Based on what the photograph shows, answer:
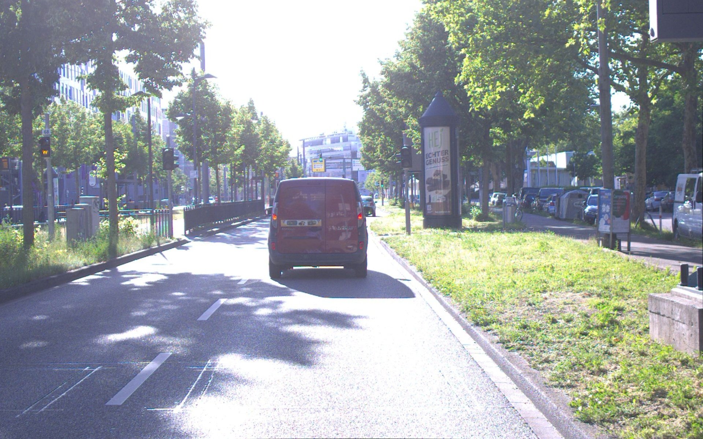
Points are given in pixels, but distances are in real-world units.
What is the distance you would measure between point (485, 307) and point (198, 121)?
40.3 metres

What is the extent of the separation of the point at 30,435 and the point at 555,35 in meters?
29.2

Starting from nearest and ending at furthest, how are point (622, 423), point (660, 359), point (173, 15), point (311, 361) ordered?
1. point (622, 423)
2. point (660, 359)
3. point (311, 361)
4. point (173, 15)

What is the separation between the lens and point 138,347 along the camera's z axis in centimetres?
1229

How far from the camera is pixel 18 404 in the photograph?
9.09 m

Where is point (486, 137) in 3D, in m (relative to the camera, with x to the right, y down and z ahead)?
(5.69, -3.22, 52.09)

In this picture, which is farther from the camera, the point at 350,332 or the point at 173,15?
the point at 173,15

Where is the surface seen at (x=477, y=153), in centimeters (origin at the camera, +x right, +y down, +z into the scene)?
(567, -271, 5527)

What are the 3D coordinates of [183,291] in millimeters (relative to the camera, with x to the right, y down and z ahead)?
(-2517, 1152, 19098)

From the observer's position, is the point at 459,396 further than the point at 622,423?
Yes

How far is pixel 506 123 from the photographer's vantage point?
4717cm

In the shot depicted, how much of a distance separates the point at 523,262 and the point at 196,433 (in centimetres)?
1484

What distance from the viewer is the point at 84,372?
414 inches

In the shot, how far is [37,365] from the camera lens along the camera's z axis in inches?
438

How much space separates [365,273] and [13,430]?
51.5ft

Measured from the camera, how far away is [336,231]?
21181 mm

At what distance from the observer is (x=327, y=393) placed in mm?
9580

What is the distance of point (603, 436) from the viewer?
7.21 meters

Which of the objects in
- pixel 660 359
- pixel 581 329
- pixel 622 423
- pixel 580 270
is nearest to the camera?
pixel 622 423

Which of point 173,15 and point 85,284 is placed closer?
point 85,284

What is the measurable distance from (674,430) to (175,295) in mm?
11946

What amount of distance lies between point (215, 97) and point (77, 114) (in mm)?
23856

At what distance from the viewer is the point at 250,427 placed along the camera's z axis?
8191mm
